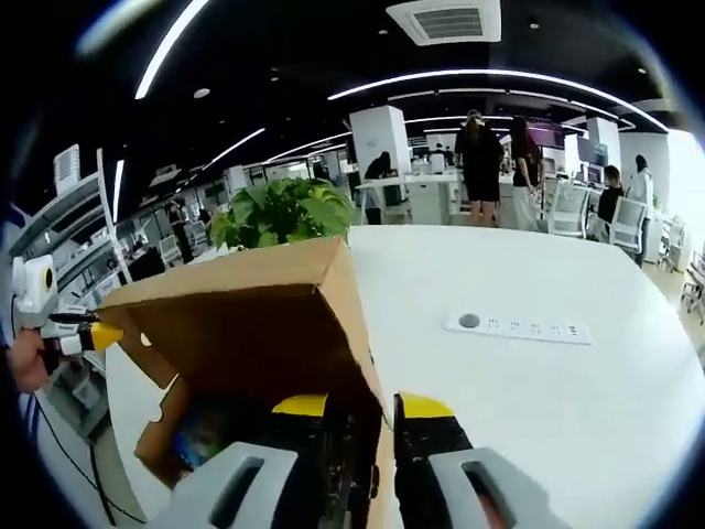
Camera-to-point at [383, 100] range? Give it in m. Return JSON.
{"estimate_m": 4.10}
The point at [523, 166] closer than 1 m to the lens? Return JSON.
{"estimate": false}
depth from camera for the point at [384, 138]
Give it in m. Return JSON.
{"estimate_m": 4.58}
